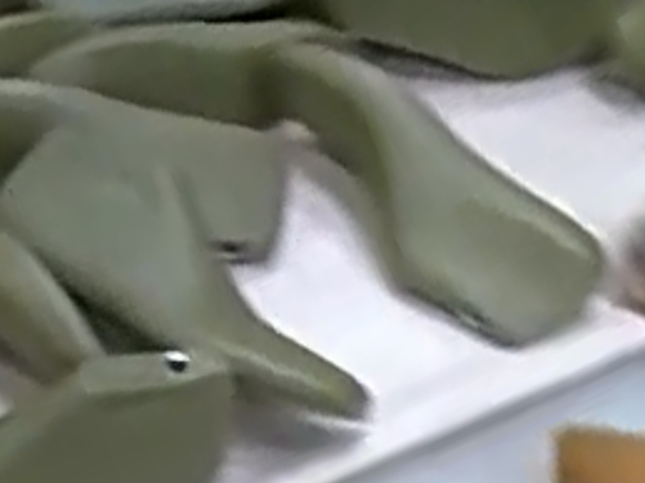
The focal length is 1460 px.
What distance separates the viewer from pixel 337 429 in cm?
77.6

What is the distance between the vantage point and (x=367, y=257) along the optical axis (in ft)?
2.91

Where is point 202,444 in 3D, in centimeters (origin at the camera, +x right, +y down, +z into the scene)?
(-5.8, 9.9, 71.2)

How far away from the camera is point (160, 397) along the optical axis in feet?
2.23

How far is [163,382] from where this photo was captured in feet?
2.26

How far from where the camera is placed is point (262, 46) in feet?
3.12

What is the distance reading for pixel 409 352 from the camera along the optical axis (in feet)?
2.77

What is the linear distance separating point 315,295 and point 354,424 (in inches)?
4.01

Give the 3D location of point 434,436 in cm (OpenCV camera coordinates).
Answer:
(5.9, 10.5, 80.0)

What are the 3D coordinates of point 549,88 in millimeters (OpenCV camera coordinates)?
(154, -105, 1065)

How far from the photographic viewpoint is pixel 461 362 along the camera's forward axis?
2.790 feet

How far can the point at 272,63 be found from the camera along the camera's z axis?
0.94 meters

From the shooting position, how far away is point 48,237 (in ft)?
2.71
